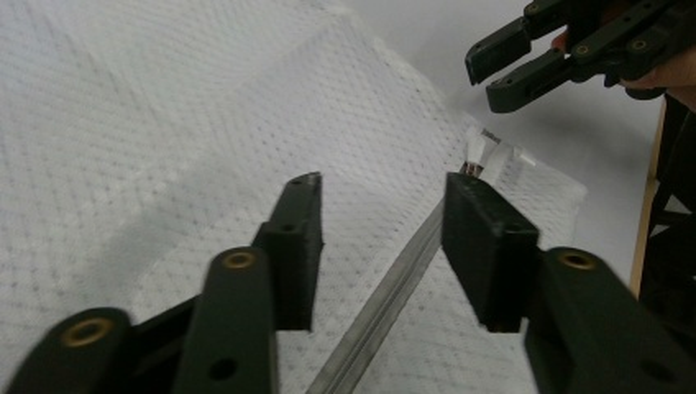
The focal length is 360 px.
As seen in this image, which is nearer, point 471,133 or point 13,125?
point 13,125

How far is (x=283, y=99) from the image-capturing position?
19.8 cm

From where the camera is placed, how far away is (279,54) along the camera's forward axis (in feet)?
0.69

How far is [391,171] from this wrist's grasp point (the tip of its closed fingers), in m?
0.10

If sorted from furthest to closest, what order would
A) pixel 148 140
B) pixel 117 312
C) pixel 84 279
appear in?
pixel 148 140, pixel 84 279, pixel 117 312

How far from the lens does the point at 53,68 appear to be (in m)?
0.16

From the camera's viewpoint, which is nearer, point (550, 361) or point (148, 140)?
point (550, 361)

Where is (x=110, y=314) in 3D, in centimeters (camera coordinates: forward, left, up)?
(6.0, 4.0, -2.0)

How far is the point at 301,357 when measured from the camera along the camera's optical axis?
0.488ft

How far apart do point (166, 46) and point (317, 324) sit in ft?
0.53

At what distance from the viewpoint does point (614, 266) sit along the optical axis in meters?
0.24

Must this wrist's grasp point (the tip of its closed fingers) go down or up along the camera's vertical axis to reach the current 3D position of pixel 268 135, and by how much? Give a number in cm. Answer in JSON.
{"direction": "up", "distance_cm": 3.4}

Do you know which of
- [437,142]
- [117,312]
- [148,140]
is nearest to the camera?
[117,312]

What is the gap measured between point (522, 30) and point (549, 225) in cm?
12.3

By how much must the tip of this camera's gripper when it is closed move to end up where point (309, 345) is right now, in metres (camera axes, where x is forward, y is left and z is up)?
(0.041, 0.026, -0.062)

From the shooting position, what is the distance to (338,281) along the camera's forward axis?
0.17m

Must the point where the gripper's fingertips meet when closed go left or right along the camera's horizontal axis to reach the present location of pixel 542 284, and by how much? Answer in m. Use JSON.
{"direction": "right", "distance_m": 0.030}

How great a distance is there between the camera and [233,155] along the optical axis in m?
0.17

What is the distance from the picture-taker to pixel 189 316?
70 millimetres

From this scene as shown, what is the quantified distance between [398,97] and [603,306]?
189 millimetres

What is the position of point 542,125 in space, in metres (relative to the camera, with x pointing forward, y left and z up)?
(0.274, -0.150, 0.055)

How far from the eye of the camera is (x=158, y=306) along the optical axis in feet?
0.45

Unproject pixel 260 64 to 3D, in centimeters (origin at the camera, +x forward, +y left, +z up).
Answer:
(20.2, 5.0, 7.5)

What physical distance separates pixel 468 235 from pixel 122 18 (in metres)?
0.20

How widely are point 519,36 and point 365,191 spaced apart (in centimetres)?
13.5

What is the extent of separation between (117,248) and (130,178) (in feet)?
0.10
